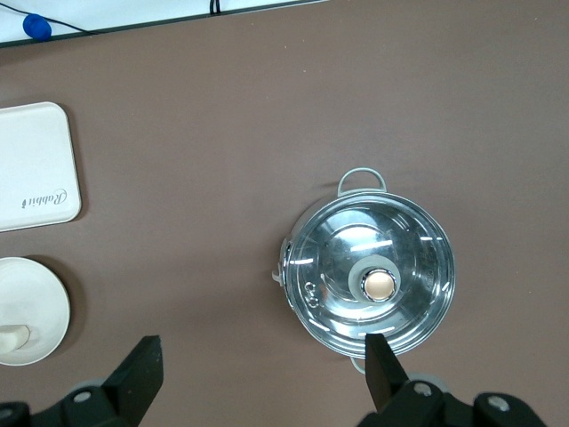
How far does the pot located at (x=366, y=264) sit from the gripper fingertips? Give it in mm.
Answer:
Looks like 317 mm.
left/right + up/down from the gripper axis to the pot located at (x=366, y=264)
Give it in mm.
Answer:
Move the gripper 120 mm to the right and 40 mm down.
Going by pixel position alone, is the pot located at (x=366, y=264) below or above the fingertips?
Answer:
The pot located at (x=366, y=264) appears above the fingertips in the picture.
